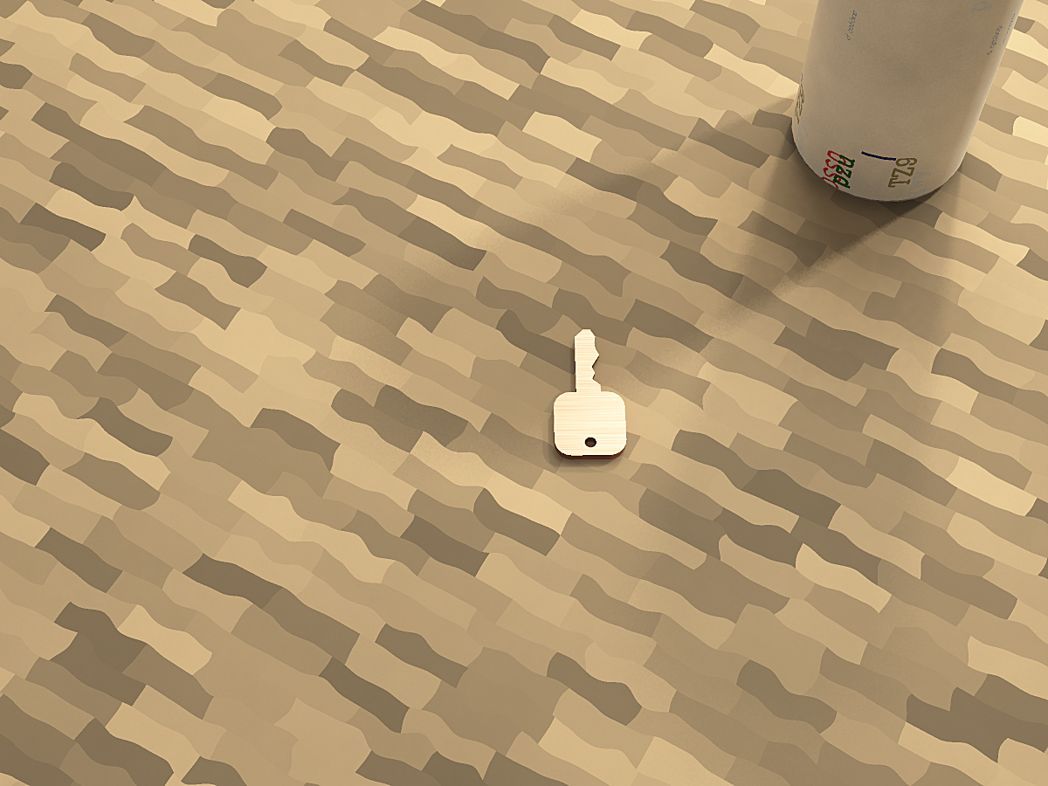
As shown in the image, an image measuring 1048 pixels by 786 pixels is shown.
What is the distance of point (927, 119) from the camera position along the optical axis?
0.567 m

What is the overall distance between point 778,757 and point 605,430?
0.408 ft

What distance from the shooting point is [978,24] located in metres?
0.527

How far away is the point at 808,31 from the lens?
0.654 meters

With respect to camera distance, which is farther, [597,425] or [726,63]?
[726,63]

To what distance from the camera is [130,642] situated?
53.1 centimetres

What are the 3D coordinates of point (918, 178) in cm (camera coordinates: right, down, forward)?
(14.3, -7.8, 59.8)

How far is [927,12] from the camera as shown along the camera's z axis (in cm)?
52.1

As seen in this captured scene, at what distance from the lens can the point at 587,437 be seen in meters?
0.563

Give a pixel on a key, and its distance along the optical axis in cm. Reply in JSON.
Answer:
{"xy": [589, 411], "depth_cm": 56.8}

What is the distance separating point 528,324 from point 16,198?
0.199 metres

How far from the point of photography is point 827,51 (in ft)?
1.857

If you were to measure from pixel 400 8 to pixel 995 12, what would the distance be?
0.243m

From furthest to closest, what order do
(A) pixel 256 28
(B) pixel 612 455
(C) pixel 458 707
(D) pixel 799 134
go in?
(A) pixel 256 28
(D) pixel 799 134
(B) pixel 612 455
(C) pixel 458 707

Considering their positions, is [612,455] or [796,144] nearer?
[612,455]

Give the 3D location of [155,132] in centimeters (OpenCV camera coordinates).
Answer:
(-14.1, -10.0, 63.0)

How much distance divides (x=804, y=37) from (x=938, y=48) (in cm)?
12.4

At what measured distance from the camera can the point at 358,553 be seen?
546mm
